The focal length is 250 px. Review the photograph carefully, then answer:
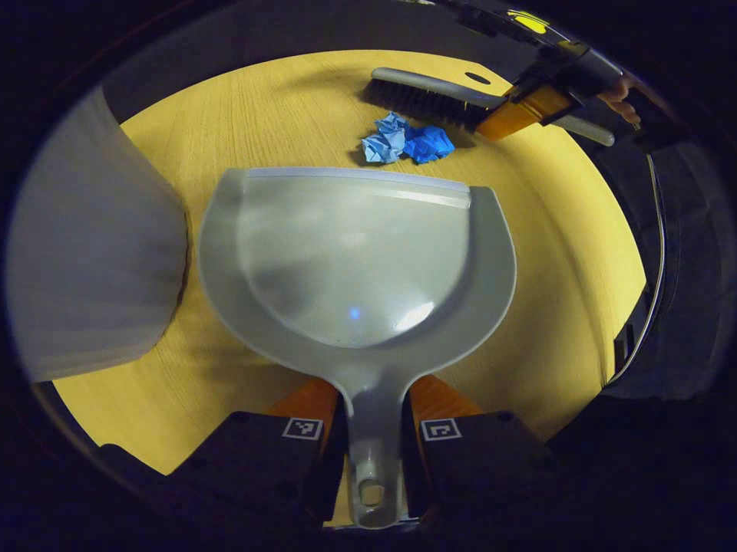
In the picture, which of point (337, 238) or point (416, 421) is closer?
point (416, 421)

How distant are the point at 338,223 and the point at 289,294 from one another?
60 millimetres

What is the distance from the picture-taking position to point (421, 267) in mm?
157

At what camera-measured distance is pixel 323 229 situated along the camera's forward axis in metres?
0.153

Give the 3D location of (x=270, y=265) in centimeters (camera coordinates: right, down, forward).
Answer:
(-6.2, -0.8, 14.6)

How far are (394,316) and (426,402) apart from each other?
67 mm

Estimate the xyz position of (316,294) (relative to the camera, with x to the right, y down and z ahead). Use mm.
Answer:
(-32, 13, 148)

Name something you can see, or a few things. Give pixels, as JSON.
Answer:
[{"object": "darker blue wad", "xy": [429, 143]}, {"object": "bench", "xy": [556, 322]}, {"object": "light blue paper wad", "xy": [385, 139]}]

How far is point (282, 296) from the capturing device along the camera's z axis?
145 mm

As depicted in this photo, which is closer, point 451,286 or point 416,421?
point 416,421

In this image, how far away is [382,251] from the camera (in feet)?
0.512

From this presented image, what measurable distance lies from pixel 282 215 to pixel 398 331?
0.112 meters

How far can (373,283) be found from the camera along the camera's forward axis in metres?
0.153

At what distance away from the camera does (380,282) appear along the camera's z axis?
6.03 inches

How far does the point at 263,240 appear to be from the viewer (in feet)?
0.482

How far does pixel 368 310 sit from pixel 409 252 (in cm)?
5.0

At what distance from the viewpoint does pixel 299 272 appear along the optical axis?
0.488 ft
